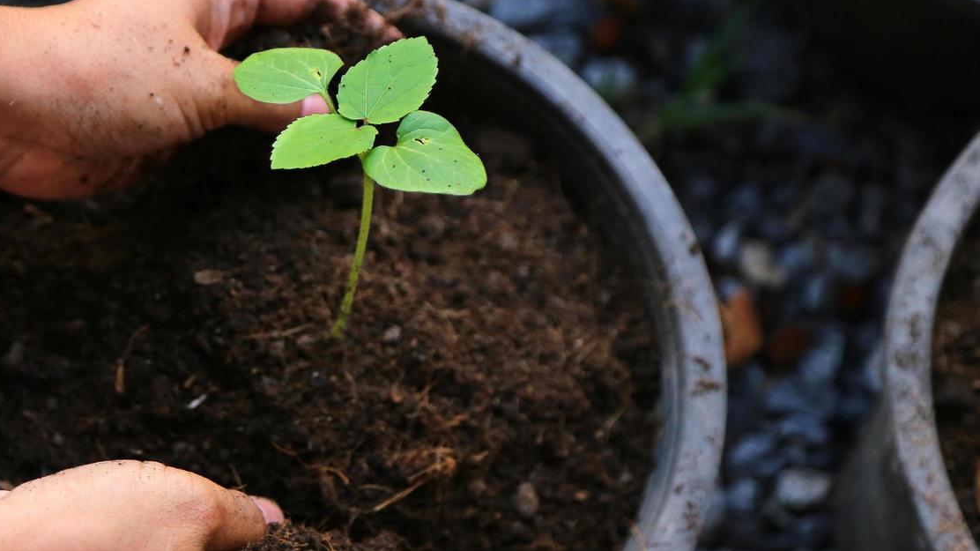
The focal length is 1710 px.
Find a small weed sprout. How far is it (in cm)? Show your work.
Location: (359, 128)
Endpoints: (270, 50), (470, 193)
Size in pixels = sqrt((470 - 270)^2 + (193 - 50)^2) = 246 px
True size: about 8.9 cm
Depth = focal length * true size / size in pixels = 1710 * 8.9 / 246 = 61.9 cm
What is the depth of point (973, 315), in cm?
78.9
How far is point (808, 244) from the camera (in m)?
0.968
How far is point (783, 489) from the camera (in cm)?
91.3
